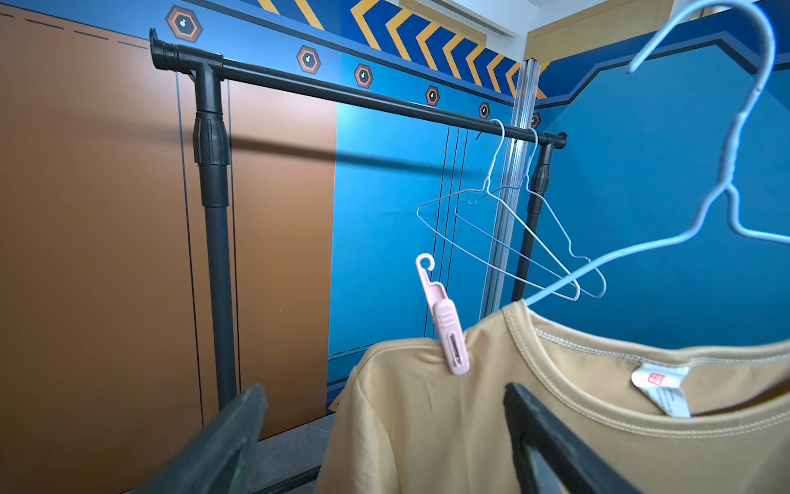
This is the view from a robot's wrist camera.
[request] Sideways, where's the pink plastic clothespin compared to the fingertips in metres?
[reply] Right: 0.033 m.
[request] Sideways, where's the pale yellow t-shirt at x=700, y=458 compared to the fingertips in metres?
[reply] Right: 0.187 m.
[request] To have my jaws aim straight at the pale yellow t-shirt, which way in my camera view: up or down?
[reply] Down.
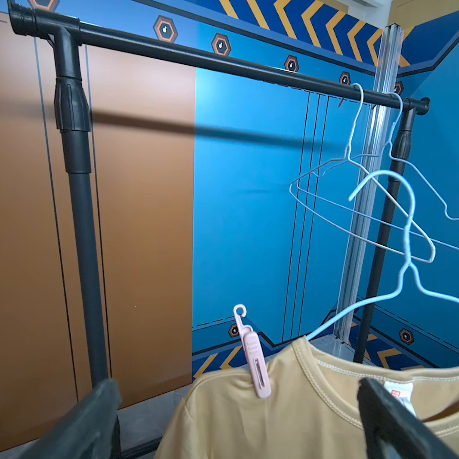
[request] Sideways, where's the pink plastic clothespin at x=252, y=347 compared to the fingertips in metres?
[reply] Right: 0.010 m.
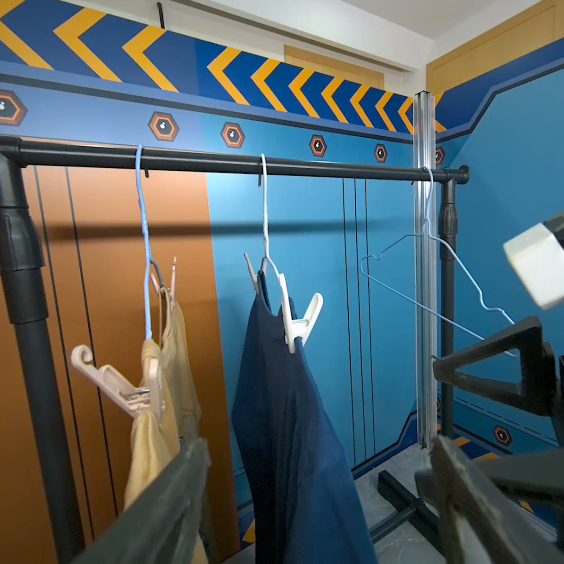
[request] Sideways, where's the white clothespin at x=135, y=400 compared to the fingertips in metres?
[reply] Left: 0.125 m.
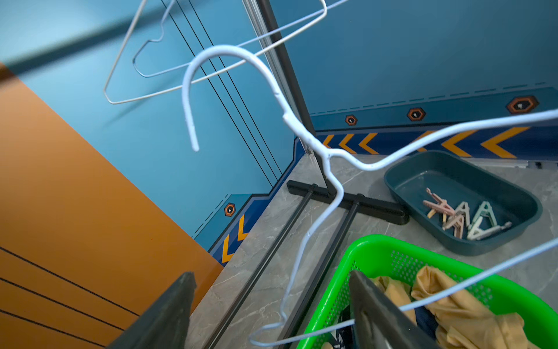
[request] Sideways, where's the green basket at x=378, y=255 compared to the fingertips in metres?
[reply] Right: 0.215 m.
